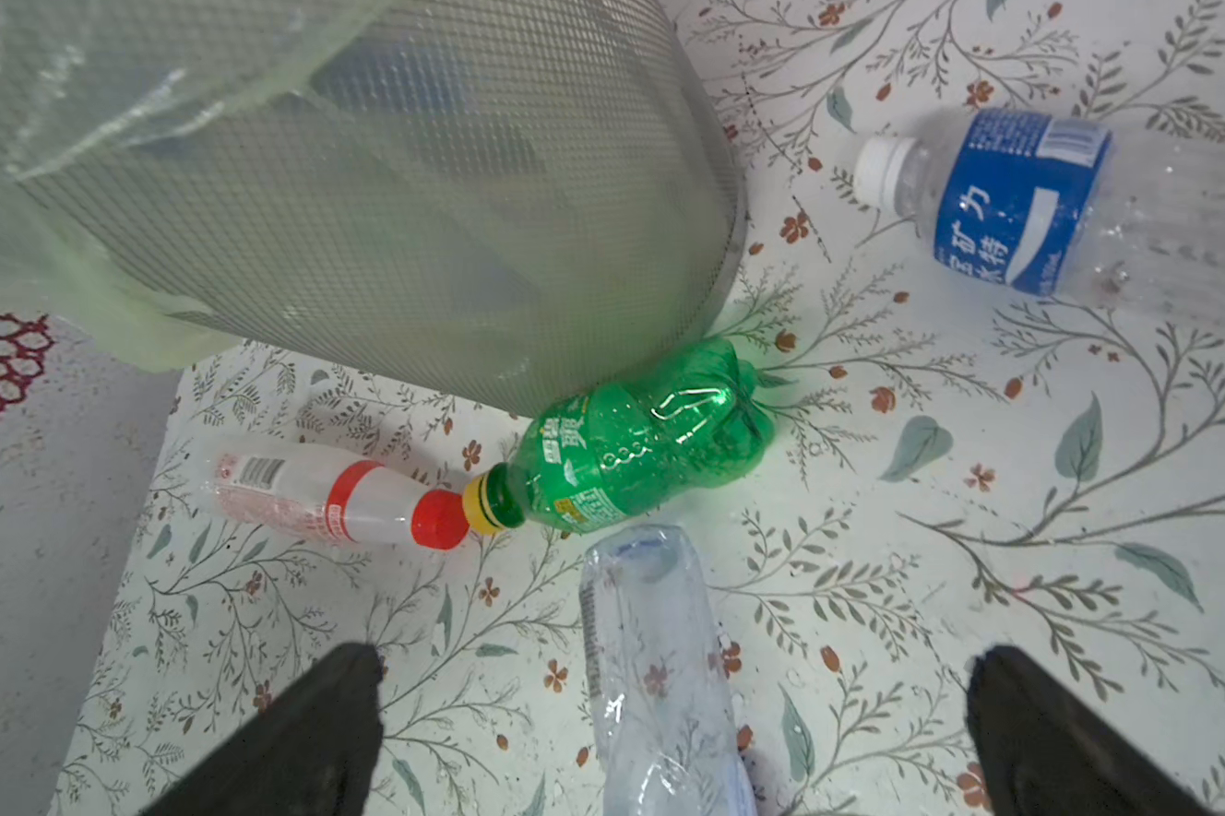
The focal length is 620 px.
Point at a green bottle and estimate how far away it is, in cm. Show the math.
Position in the image: (659, 433)
Edge pixels: (588, 392), (640, 514)
Apparent size = √((640 - 588)² + (514 - 392)²) = 133 px
Real size ≈ 5.8 cm
Depth = focal length · real size / apparent size = 620 · 5.8 / 133 = 27.0 cm
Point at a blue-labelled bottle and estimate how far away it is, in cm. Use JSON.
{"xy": [1212, 234], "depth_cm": 19.4}
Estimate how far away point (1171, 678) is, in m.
0.21
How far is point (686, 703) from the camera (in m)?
0.27
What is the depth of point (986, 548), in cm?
24.6
